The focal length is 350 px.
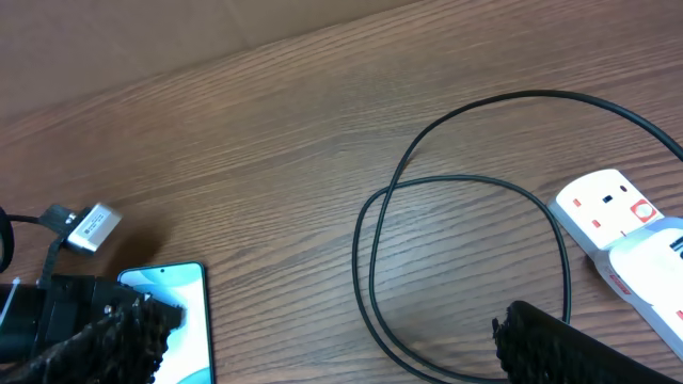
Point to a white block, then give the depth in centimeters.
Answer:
(656,261), 25.1 centimeters

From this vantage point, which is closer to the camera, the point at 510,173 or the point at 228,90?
the point at 510,173

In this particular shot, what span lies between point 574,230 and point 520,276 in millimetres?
62

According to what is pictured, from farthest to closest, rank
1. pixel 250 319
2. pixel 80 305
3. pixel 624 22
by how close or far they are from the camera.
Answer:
1. pixel 624 22
2. pixel 250 319
3. pixel 80 305

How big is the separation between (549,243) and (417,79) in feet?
0.713

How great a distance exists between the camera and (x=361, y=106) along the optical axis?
1.289ft

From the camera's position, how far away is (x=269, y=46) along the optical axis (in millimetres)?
440

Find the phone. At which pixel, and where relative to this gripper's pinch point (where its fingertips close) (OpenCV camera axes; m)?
(192, 339), offset (-0.141, 0.109, 0.238)

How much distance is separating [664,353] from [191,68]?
56.8 centimetres

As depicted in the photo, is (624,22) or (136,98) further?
(136,98)

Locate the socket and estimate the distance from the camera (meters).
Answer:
[613, 208], 0.295 meters

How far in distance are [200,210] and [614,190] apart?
1.329ft

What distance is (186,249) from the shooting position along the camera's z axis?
374 millimetres

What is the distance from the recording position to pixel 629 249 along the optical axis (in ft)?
0.853

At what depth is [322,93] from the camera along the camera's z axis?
40.6cm

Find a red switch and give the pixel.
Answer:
[644,211]

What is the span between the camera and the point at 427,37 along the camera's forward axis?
406 mm

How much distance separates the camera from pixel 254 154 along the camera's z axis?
396mm

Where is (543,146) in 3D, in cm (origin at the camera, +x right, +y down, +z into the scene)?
(20.7, -4.4, 34.6)

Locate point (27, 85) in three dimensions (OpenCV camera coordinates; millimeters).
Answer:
(-394, -133, 435)

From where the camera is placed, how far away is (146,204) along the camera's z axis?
0.399 metres

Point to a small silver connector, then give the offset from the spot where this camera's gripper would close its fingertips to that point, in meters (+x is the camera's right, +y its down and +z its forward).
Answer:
(92, 226), offset (-0.209, -0.004, 0.197)
